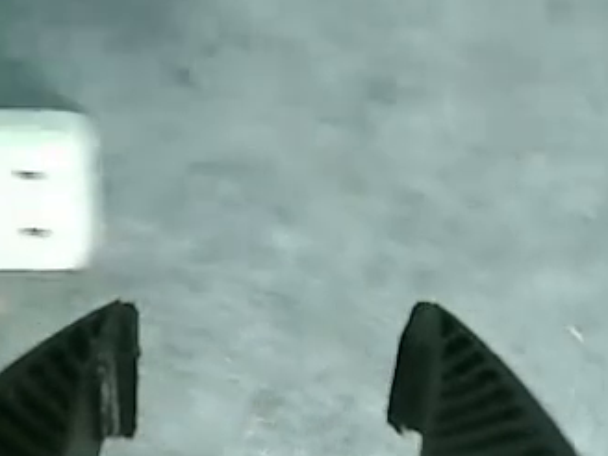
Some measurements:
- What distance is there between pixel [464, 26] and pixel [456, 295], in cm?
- 6.2 cm
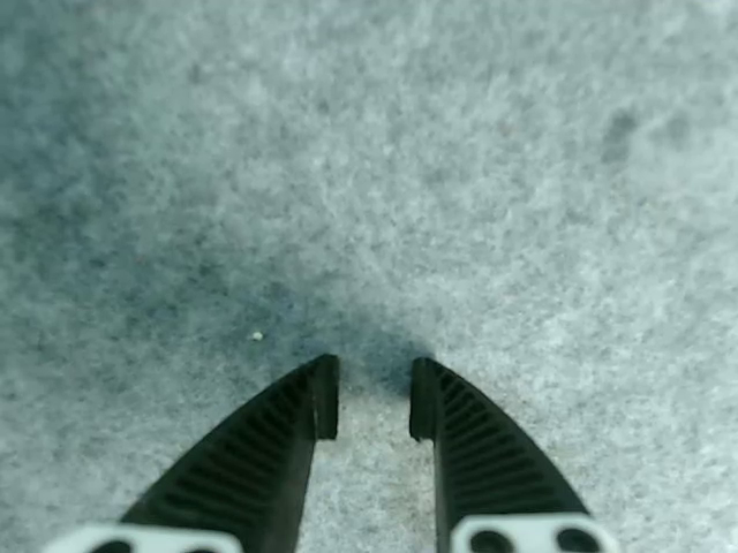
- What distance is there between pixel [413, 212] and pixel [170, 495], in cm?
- 6.6 cm
